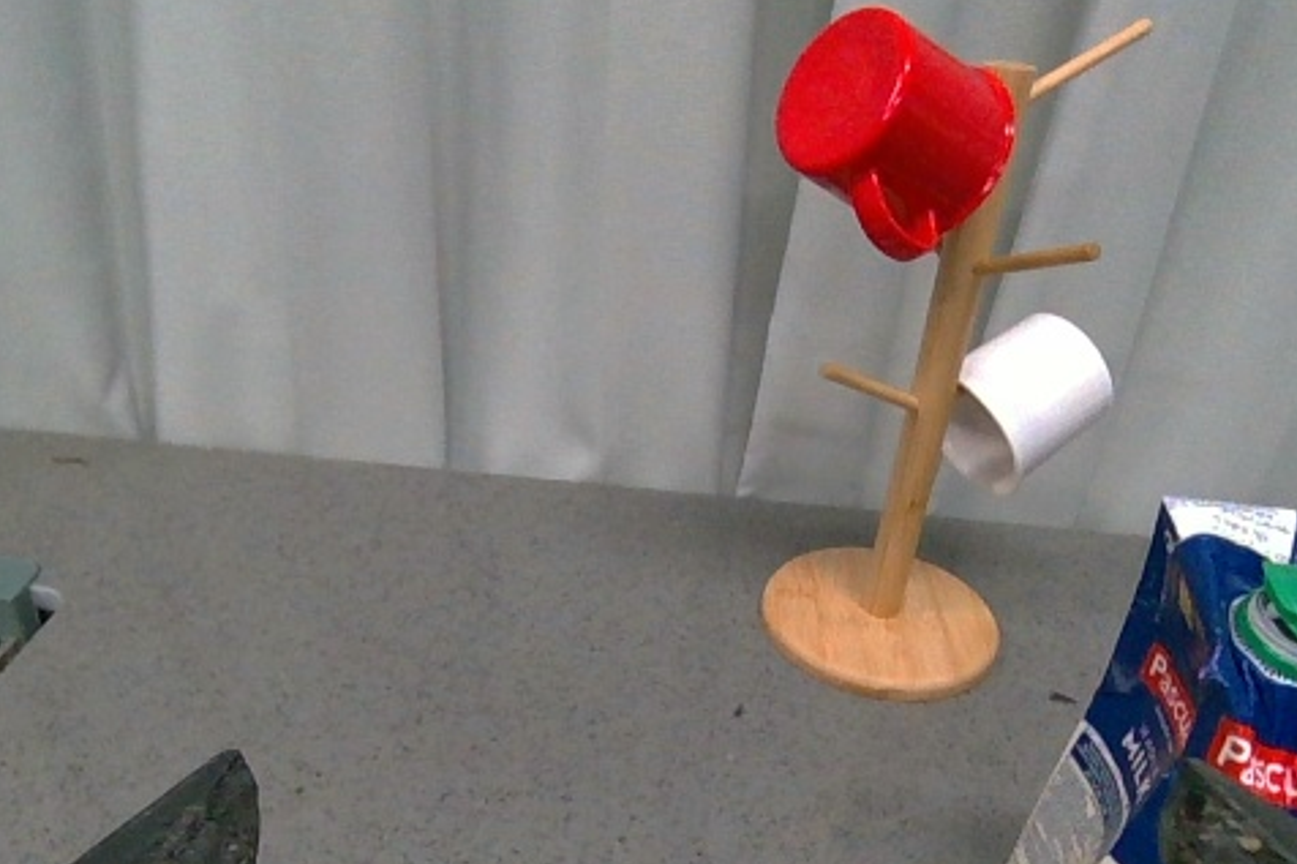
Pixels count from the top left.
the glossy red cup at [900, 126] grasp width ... 9.0 cm
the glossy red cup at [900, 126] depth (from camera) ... 39.8 cm
